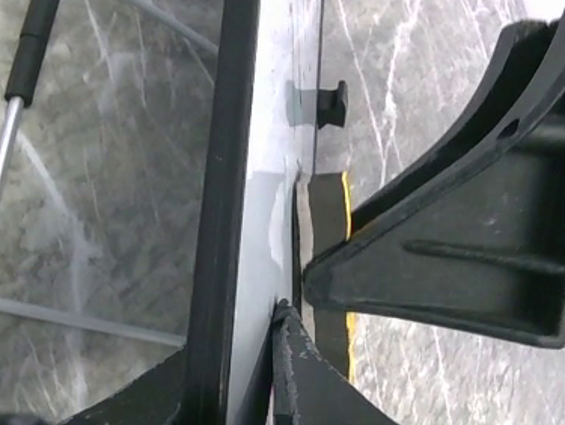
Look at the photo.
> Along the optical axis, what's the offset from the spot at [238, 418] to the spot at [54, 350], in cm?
The additional distance from the camera to the spot at [54, 350], beyond the spot at [238, 418], is 11.7 cm.
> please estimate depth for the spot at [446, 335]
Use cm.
The range from the camera to the spot at [446, 335] is 41.3 cm.
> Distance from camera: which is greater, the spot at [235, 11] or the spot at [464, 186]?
When the spot at [235, 11] and the spot at [464, 186] are compared by camera distance, the farther is the spot at [464, 186].
